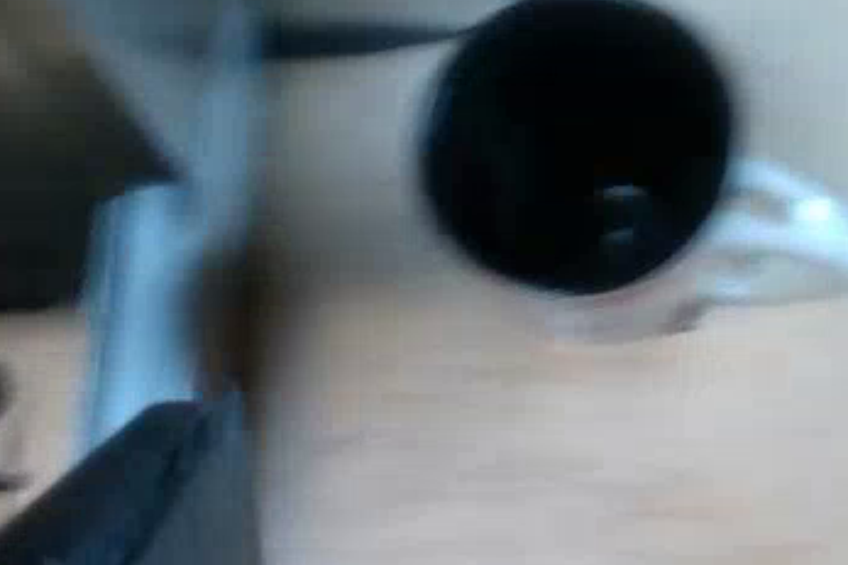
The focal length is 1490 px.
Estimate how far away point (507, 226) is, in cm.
42.3
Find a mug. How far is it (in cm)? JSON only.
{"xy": [585, 174], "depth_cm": 46.4}
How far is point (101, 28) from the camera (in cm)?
36.8
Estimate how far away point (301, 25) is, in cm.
48.5
